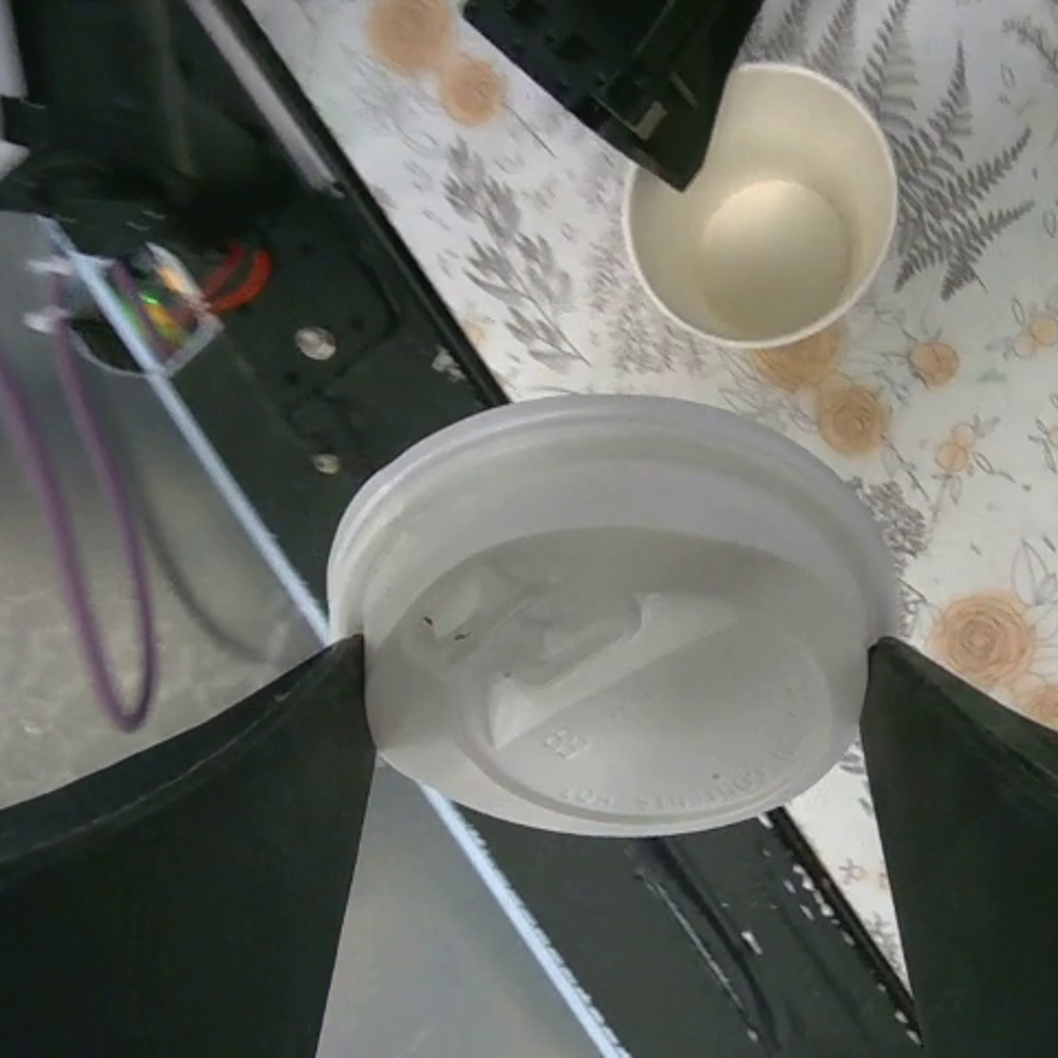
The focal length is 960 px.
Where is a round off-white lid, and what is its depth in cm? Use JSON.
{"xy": [618, 642], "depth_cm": 13.8}
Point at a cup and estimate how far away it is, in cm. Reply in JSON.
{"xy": [763, 210], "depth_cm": 36.8}
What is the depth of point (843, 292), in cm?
35.8
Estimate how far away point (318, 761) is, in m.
0.12
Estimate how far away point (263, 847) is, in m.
0.10
